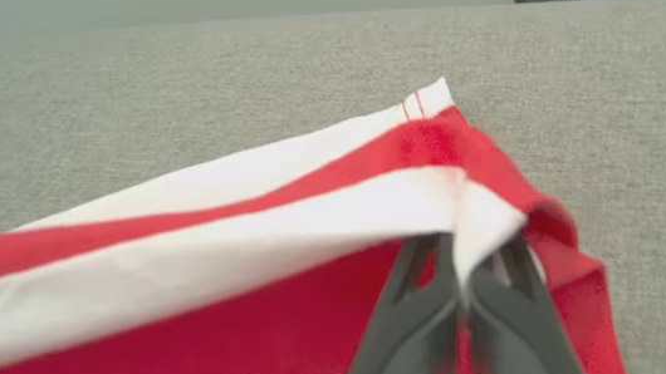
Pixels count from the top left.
[request] How far away from the viewer does the spot at <263, 149> sit?
Options: 22.4 centimetres | 46.2 centimetres
[reply] 22.4 centimetres
[request] Depth-wise, the spot at <616, 229> or the spot at <52, 47>: which comes first?
Options: the spot at <616, 229> | the spot at <52, 47>
[reply] the spot at <616, 229>
[request] Which is farther from the spot the photo was taken from, the spot at <86, 126> or the spot at <184, 175>?
Options: the spot at <86, 126> | the spot at <184, 175>
[reply] the spot at <86, 126>
[request] What is the distance between the camera and the spot at <655, 18>?
Options: 21.8 centimetres | 13.8 centimetres
[reply] 21.8 centimetres
[request] What is the direct line distance between the spot at <184, 175> and the spot at <238, 118>?
Options: 7.4 centimetres | 0.9 centimetres | 3.7 centimetres | 1.8 centimetres
[reply] 3.7 centimetres
[request] I'd like the distance from the camera to the spot at <238, 118>.
Options: 45.2 centimetres | 25.0 centimetres | 81.8 centimetres | 148.0 centimetres
[reply] 25.0 centimetres
[request] What's the distance between the spot at <655, 18> and the spot at <616, 229>?
Options: 10.8 centimetres | 3.8 centimetres | 18.3 centimetres | 6.4 centimetres
[reply] 10.8 centimetres
